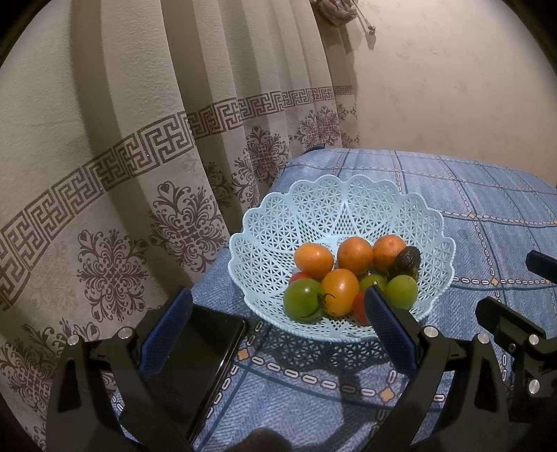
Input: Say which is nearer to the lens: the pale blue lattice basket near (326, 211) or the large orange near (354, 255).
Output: the large orange
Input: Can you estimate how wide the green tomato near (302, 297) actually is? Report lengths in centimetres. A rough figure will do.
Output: 3cm
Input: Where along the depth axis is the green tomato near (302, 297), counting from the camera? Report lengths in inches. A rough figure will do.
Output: 6in
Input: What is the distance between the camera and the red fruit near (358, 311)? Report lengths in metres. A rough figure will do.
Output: 0.15m
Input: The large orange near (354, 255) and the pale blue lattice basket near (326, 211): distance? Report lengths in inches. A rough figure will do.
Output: 4in
